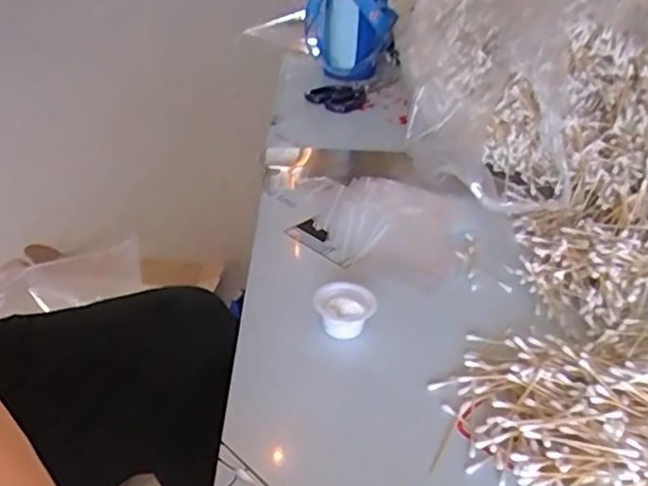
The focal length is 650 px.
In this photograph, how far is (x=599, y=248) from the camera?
2.113 feet

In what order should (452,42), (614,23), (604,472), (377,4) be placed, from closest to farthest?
(604,472) < (614,23) < (452,42) < (377,4)

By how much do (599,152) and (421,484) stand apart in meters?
0.456

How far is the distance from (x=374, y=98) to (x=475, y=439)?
70.8cm

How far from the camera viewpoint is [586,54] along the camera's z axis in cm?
74.9

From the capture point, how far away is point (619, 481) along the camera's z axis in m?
0.445

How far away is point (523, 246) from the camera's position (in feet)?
2.209

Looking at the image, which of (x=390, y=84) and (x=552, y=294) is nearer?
(x=552, y=294)

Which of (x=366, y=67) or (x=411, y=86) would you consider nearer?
(x=411, y=86)

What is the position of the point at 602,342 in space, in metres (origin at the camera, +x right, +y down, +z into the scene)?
(0.238, 0.085, 0.566)

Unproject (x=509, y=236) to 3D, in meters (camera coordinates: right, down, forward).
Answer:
(0.194, -0.007, 0.689)

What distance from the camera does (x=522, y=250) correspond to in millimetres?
668

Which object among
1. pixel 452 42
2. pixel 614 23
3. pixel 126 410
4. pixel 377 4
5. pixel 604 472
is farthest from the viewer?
pixel 377 4

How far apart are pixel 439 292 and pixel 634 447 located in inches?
8.41

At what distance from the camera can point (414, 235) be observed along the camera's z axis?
691 mm

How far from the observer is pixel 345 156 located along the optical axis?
3.429 ft

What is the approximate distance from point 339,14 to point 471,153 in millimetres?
452

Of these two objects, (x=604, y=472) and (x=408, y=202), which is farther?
(x=408, y=202)

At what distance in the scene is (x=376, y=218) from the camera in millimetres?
699

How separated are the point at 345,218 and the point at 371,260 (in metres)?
0.087

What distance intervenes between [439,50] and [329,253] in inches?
13.33

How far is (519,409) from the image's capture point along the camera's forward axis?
19.29 inches

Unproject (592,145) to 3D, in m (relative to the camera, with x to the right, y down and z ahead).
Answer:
(0.300, -0.109, 0.739)
